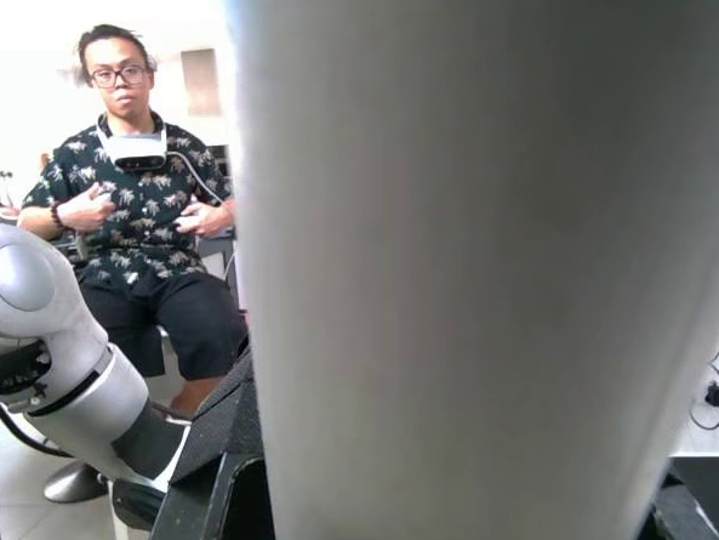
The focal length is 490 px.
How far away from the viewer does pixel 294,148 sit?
4.7 cm
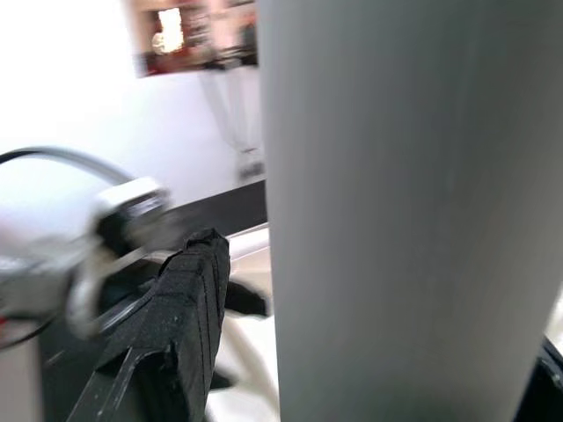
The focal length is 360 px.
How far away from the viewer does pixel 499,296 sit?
5.4 cm
